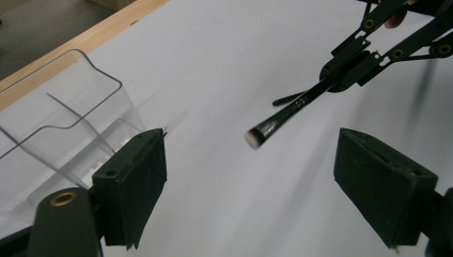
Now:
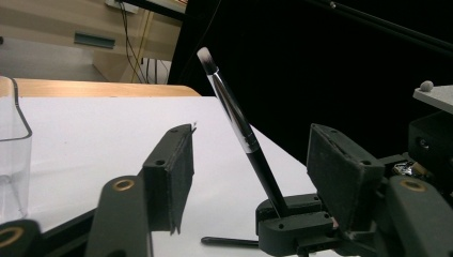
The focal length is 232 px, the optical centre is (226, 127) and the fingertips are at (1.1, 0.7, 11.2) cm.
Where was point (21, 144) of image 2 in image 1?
[118, 93]
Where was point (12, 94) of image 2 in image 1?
[84, 59]
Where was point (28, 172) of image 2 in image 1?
[133, 107]
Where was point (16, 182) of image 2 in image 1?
[128, 119]
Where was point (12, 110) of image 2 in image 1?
[93, 72]
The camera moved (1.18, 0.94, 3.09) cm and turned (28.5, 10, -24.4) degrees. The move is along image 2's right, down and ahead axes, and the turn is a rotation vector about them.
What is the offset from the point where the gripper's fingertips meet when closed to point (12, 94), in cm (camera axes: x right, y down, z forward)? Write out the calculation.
Same point in image 1: (84, 59)
Lens distortion: small
Corrected for the turn = (84, 59) rotated by (-28.5, -10, 24.4) degrees = (57, 109)
Shift in x = 57 - 12 = 45 px
Pixels from centre = 57 - 226 = -169 px
Depth = (focal length * move right - pixels from centre * move ahead) / shift = (232 * 1.18 - (-169) * 3.09) / 45 = (273.76 - (-522.21)) / 45 = 795.97 / 45 = 17.7 cm
Right of the camera ~ -16.5 cm
Down from the camera ~ -2.5 cm
From the fingertips = (right, down, depth) - fingertips = (-16.5, -2.5, 17.7) - (1.1, 0.7, 11.2) = (-17.6, -3.2, 6.5) cm
Would closing now pinch that exact spot? no
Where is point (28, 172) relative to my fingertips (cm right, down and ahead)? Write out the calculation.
Same point in image 1: (133, 107)
Lens distortion: small
Corrected for the turn = (133, 107) rotated by (-28.5, -10, 24.4) degrees = (71, 175)
Shift in x = 71 - 28 = 43 px
Pixels from centre = 71 - 226 = -155 px
Depth = (focal length * move right - pixels from centre * move ahead) / shift = (232 * 1.18 - (-155) * 3.09) / 43 = (273.76 - (-478.95)) / 43 = 752.71 / 43 = 17.5 cm
Right of the camera ~ -15.1 cm
Down from the camera ~ 3.4 cm
From the fingertips = (right, down, depth) - fingertips = (-15.1, 3.4, 17.5) - (1.1, 0.7, 11.2) = (-16.2, 2.7, 6.3) cm
Would closing now pinch that exact spot? no
